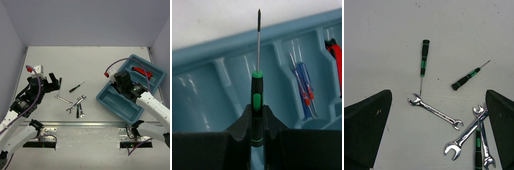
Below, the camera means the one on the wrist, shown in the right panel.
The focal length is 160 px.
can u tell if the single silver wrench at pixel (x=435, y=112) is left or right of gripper left
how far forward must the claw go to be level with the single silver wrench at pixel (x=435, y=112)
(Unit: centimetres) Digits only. 9
